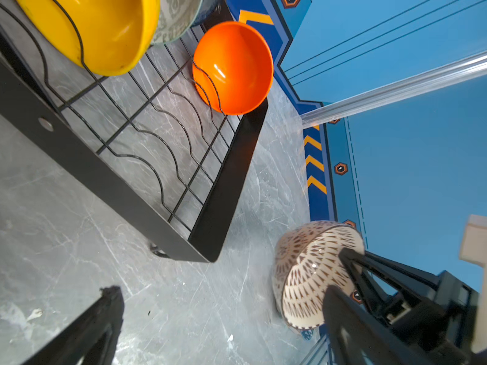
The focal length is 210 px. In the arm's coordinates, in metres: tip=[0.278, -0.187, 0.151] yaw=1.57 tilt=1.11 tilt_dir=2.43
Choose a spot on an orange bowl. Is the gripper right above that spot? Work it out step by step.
Orange bowl: pixel (233, 54)
Where the gripper would land: (90, 274)
Offset right in the picture ≈ 0.114 m
Offset up in the picture ≈ 0.264 m
Picture right, in the arm's axes = (cos(yaw), sin(yaw)) = (cos(1.57), sin(1.57)) = (0.001, 1.000)
Picture up, in the arm's axes = (-sin(yaw), cos(yaw)) = (-1.000, 0.001)
Move = offset right × picture right + offset up × picture up = 0.114 × (0.001, 1.000) + 0.264 × (-1.000, 0.001) = (-0.264, 0.114) m
Goal = tip + move = (0.278, -0.187) + (-0.264, 0.114) = (0.014, -0.073) m
Length of the move = √((-0.264)² + 0.114²) = 0.288 m
Lined up (within 0.02 m)? 0.288 ≥ 0.02, so no
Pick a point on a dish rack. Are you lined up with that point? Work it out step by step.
Dish rack: pixel (159, 155)
Where the gripper would land: (90, 274)
Offset right in the picture ≈ 0.054 m
Offset up in the picture ≈ 0.118 m
Picture right, in the arm's axes = (cos(yaw), sin(yaw)) = (cos(1.57), sin(1.57)) = (0.001, 1.000)
Picture up, in the arm's axes = (-sin(yaw), cos(yaw)) = (-1.000, 0.001)
Move = offset right × picture right + offset up × picture up = 0.054 × (0.001, 1.000) + 0.118 × (-1.000, 0.001) = (-0.118, 0.054) m
Goal = tip + move = (0.278, -0.187) + (-0.118, 0.054) = (0.160, -0.133) m
Length of the move = √((-0.118)² + 0.054²) = 0.130 m
Lined up (within 0.02 m)? 0.130 ≥ 0.02, so no
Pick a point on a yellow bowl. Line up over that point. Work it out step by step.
Yellow bowl: pixel (116, 24)
Where the gripper would land: (90, 274)
Offset right in the picture ≈ -0.032 m (as if seen from straight overhead; perspective puts the point's pixel right of the landing spot)
Offset up in the picture ≈ 0.181 m
Picture right, in the arm's axes = (cos(yaw), sin(yaw)) = (cos(1.57), sin(1.57)) = (0.001, 1.000)
Picture up, in the arm's axes = (-sin(yaw), cos(yaw)) = (-1.000, 0.001)
Move = offset right × picture right + offset up × picture up = -0.032 × (0.001, 1.000) + 0.181 × (-1.000, 0.001) = (-0.181, -0.032) m
Goal = tip + move = (0.278, -0.187) + (-0.181, -0.032) = (0.097, -0.219) m
Length of the move = √((-0.181)² + (-0.032)²) = 0.184 m
Already lined up (within 0.02 m)? 0.184 ≥ 0.02, so no
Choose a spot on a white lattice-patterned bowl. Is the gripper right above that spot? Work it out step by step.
White lattice-patterned bowl: pixel (309, 268)
Where the gripper would land: (90, 274)
Offset right in the picture ≈ 0.204 m
Offset up in the picture ≈ -0.007 m (as if seen from straight overhead; perspective puts the point's pixel above the landing spot)
Picture right, in the arm's axes = (cos(yaw), sin(yaw)) = (cos(1.57), sin(1.57)) = (0.001, 1.000)
Picture up, in the arm's axes = (-sin(yaw), cos(yaw)) = (-1.000, 0.001)
Move = offset right × picture right + offset up × picture up = 0.204 × (0.001, 1.000) + (-0.007) × (-1.000, 0.001) = (0.007, 0.204) m
Goal = tip + move = (0.278, -0.187) + (0.007, 0.204) = (0.285, 0.017) m
Length of the move = √(0.007² + 0.204²) = 0.204 m
Lined up (within 0.02 m)? 0.204 ≥ 0.02, so no
